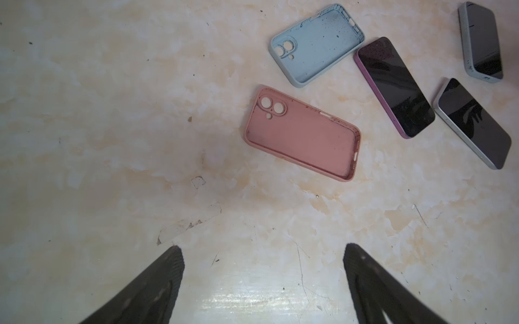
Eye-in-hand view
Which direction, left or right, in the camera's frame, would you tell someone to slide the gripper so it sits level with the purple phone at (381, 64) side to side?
Right.
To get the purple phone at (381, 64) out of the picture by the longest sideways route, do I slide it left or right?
Left.
